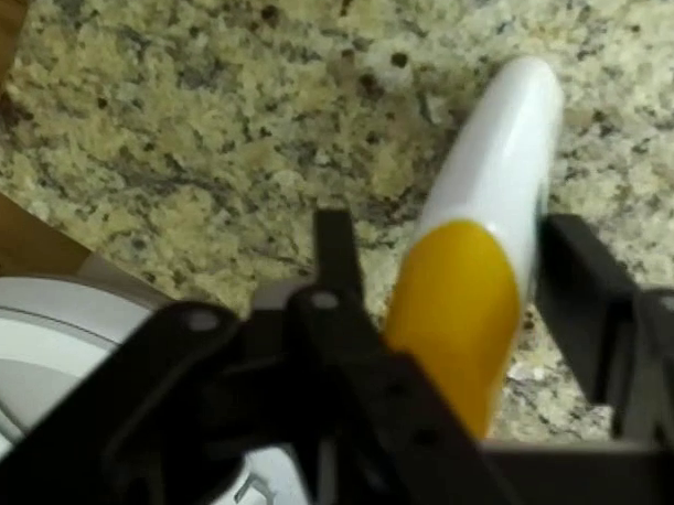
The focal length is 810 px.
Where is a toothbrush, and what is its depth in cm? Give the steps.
Position in the image: (471, 255)
Opposite edges: (419, 221), (535, 257)
Size in pixels = √((535 − 419)² + (257 − 221)²) = 121 px
Actual size ≈ 2.3 cm
Depth = focal length × actual size / size in pixels = 810 × 2.3 / 121 = 15.4 cm
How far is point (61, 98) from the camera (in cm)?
25.0
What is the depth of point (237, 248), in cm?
26.2
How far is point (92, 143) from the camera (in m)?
0.256
